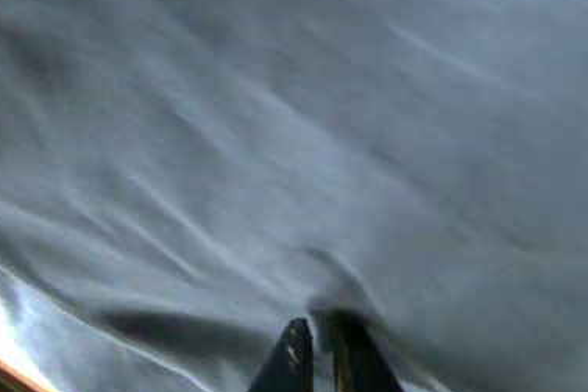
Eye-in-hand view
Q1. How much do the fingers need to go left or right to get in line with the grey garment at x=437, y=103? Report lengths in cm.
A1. right by 1.5 centimeters

